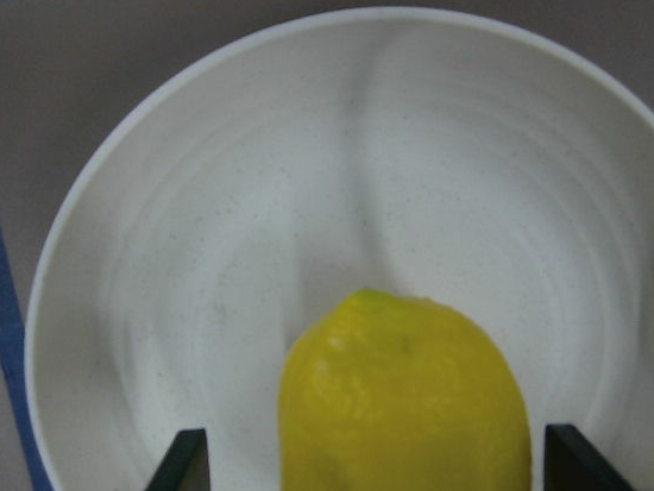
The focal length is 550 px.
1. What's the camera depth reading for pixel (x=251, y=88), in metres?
I'd estimate 0.147 m.
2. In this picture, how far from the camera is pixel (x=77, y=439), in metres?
I'd estimate 0.162 m.
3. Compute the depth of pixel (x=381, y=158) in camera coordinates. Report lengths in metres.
Pixel (x=381, y=158) sits about 0.164 m away.
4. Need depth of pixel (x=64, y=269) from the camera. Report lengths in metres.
Pixel (x=64, y=269) sits about 0.149 m away.
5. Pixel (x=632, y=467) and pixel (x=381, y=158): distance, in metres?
It comes to 0.125 m.
